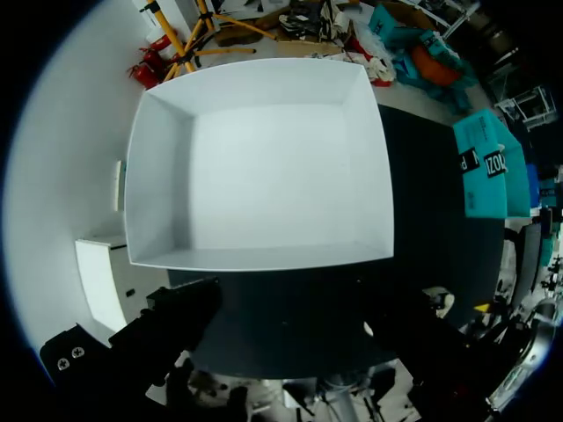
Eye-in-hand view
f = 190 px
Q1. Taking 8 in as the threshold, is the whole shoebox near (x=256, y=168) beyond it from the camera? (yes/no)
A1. yes

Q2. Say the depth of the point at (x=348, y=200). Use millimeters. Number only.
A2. 345

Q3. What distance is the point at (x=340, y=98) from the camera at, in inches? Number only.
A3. 12.1

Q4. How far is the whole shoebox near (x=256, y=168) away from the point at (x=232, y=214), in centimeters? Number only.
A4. 9.9

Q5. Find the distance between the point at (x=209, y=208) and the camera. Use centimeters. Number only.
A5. 34.4

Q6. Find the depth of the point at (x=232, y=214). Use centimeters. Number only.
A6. 34.4

